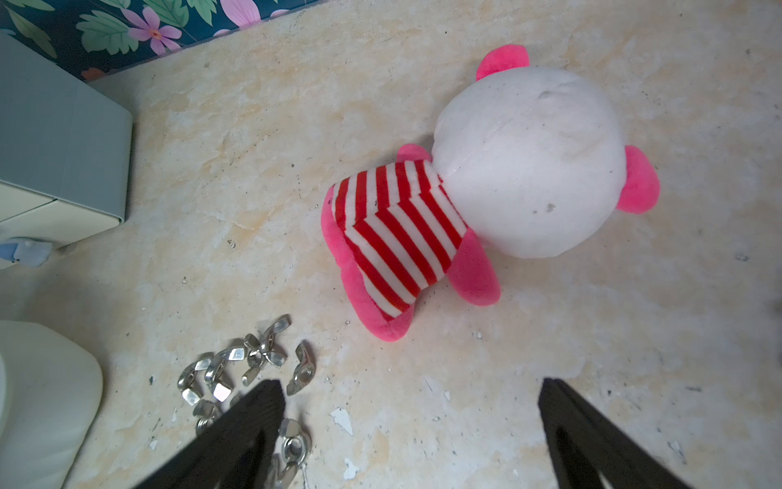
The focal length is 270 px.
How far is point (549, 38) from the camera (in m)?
0.248
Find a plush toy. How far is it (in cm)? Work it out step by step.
Position in the image: (530, 172)
Opposite edges: (341, 269), (610, 106)
Size in the image = √((610 - 341)² + (269 - 106)²) = 315 px
Physical size ≈ 16.6 cm
Depth = focal length × physical size / size in the image = 270 × 16.6 / 315 = 14.2 cm
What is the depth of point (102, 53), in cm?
35.3
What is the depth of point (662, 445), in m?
0.160
